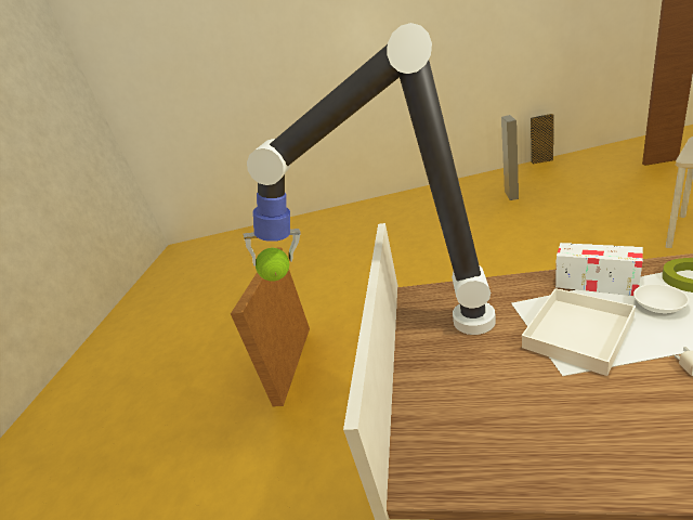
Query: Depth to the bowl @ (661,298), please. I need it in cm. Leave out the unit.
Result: 88.2
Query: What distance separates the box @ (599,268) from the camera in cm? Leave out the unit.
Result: 92.3
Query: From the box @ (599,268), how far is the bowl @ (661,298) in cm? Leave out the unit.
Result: 13.7
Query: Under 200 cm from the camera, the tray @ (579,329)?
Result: Yes
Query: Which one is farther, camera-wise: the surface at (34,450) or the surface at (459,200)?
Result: surface at (34,450)
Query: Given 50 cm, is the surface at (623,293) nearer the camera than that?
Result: No
